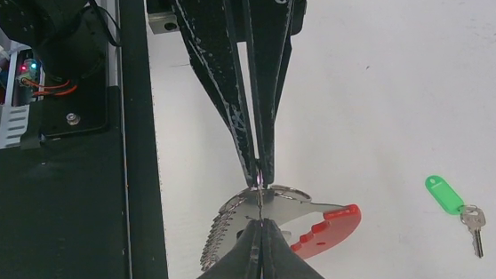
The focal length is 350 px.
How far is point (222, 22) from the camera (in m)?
0.123
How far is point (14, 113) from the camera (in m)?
0.385
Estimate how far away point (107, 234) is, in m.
0.330
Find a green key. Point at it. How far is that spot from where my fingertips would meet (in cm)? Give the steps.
Where the fingertips would meet: pixel (261, 229), depth ≈ 14.9 cm
Green key: pixel (444, 195), depth ≈ 36.1 cm
Forward = object depth - fingertip depth = 36.1 - 14.9 = 21.2 cm
Right of the fingertips ≈ 19.0 cm
Down from the fingertips ≈ -1.1 cm
Total distance = sqrt(forward^2 + right^2 + down^2) = sqrt(21.2^2 + 19.0^2 + (-1.1)^2) = 28.5 cm
